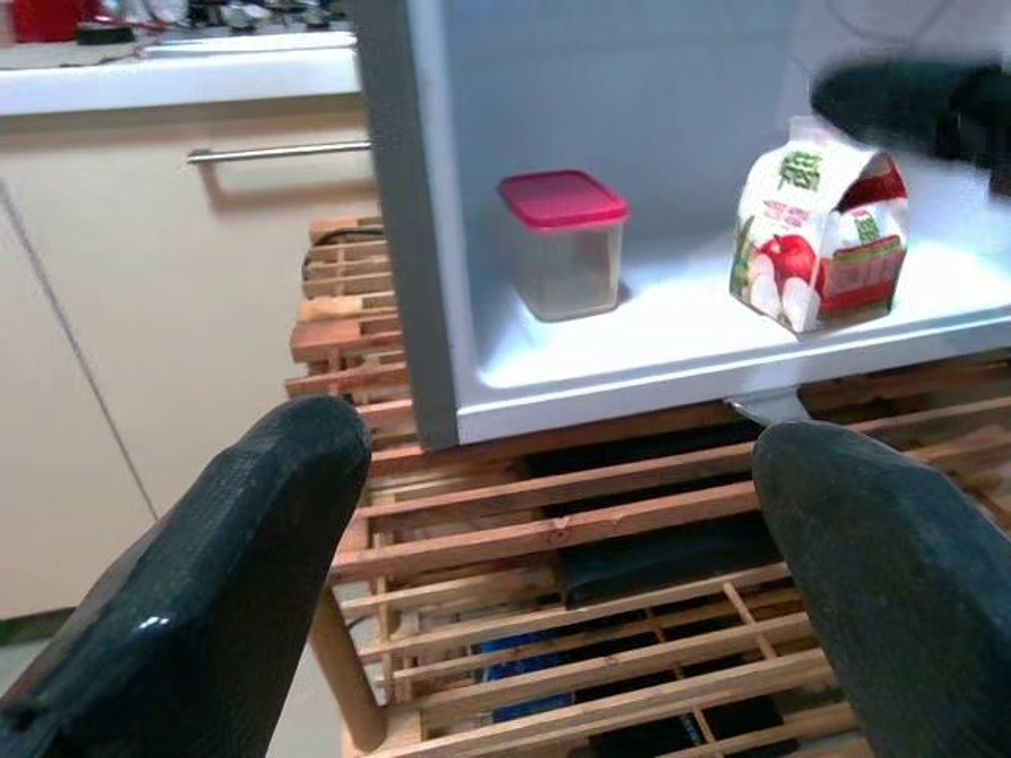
How wide does the hand have to open to take the red-lidded container?
[1] 14 cm
[2] 7 cm
[2]
